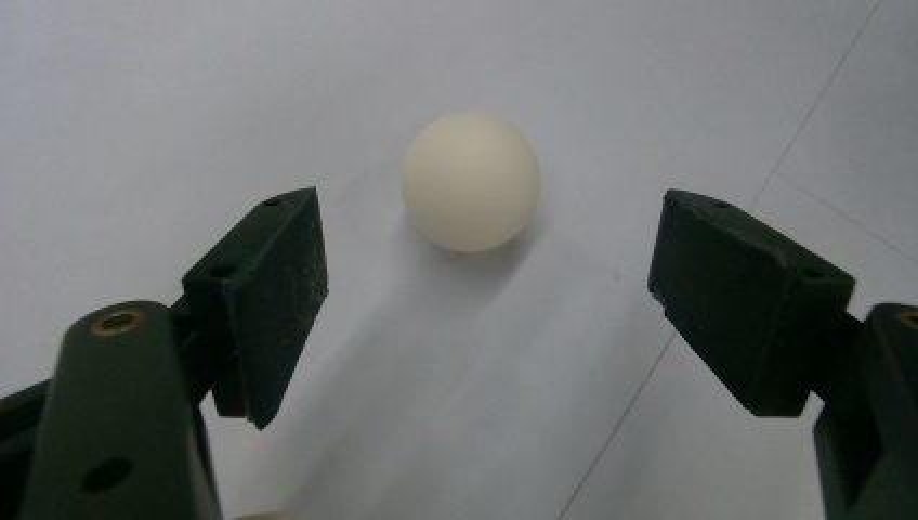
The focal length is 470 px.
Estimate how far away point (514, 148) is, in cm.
12.5
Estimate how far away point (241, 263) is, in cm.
7.6
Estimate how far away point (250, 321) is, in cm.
7.5
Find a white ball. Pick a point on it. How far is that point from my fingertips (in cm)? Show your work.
Where the fingertips would meet: pixel (479, 239), depth ≈ 10.8 cm
White ball: pixel (470, 180), depth ≈ 12.0 cm
Ahead = object depth − fingertip depth = 12.0 − 10.8 = 1.2 cm
Right of the fingertips ≈ -0.2 cm
Down from the fingertips ≈ -1.6 cm
Distance = √(ahead² + right² + down²) = √(1.2² + (-0.2)² + (-1.6)²) = 2.0 cm
